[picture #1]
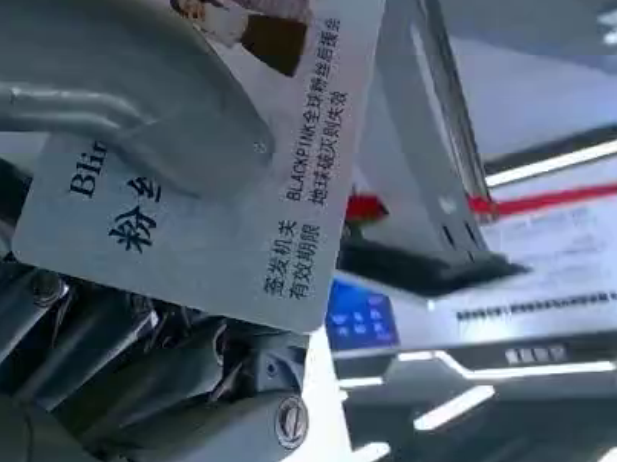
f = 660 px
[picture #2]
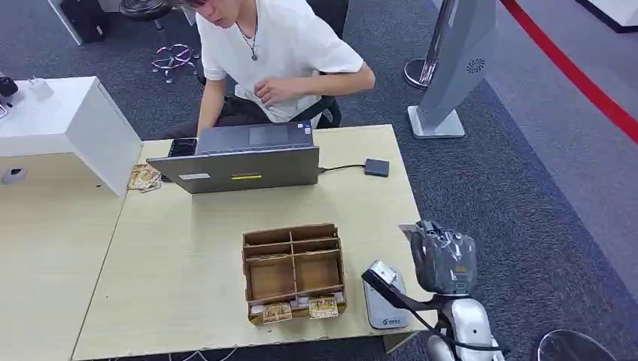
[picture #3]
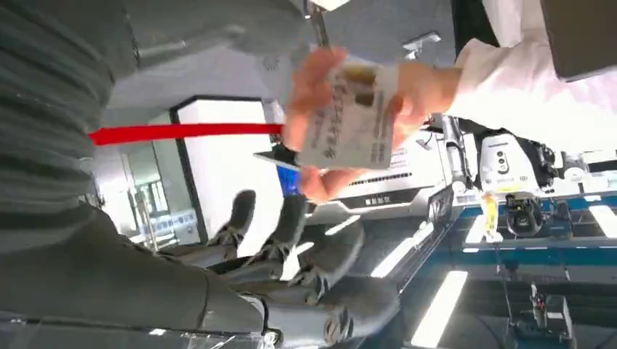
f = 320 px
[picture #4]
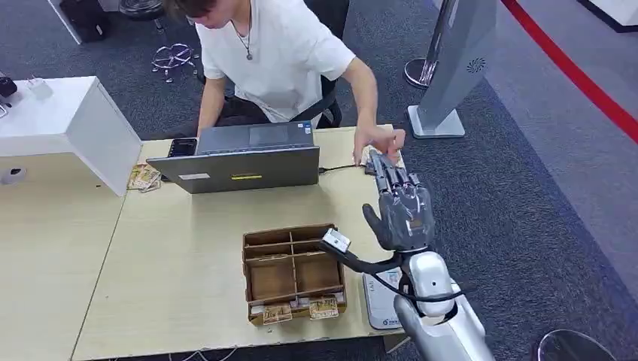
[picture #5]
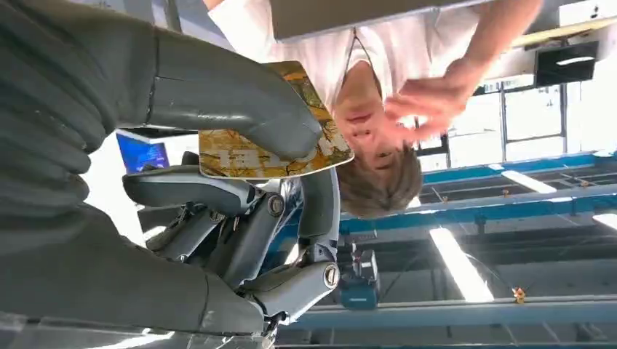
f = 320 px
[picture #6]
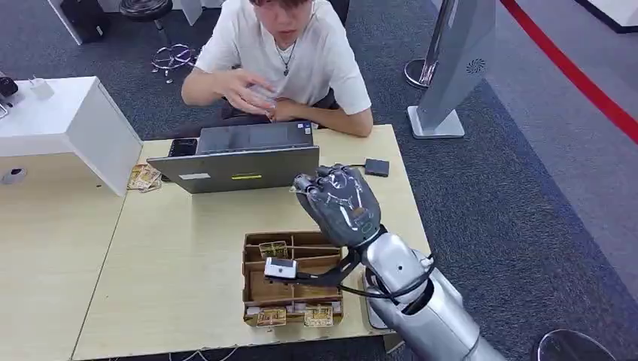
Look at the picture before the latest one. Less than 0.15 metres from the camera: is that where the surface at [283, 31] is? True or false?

false

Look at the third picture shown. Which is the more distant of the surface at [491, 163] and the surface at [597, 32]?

surface at [491, 163]

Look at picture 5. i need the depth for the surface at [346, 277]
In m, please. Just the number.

2.11

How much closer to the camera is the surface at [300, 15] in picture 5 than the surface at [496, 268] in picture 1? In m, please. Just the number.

1.03

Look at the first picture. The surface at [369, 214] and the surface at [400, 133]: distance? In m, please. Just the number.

0.18

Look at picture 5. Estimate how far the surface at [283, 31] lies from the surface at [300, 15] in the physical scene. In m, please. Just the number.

0.02

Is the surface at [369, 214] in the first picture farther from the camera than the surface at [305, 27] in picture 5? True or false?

true

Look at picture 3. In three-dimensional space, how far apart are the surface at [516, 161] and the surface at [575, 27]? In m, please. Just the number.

1.66

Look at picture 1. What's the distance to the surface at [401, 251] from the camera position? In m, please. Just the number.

1.32

